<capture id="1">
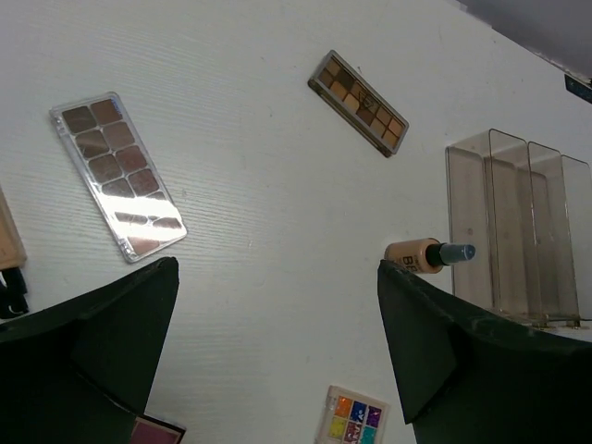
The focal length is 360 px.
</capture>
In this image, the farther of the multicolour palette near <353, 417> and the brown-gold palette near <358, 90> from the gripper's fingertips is the brown-gold palette.
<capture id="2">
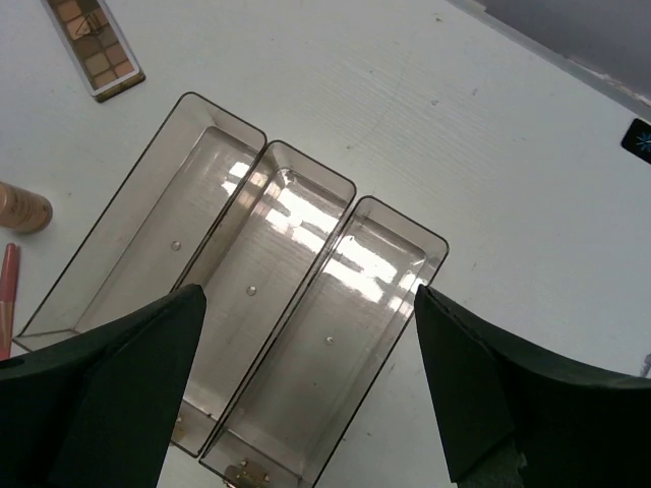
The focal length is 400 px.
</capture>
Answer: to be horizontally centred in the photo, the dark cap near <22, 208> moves right.
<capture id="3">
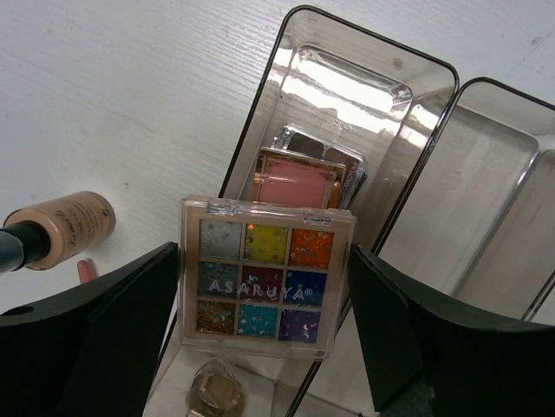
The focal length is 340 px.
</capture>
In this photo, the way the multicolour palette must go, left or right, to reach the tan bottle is left.
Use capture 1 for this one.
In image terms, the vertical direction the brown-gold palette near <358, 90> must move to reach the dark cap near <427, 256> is down.
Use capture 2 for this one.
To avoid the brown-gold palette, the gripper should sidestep right.
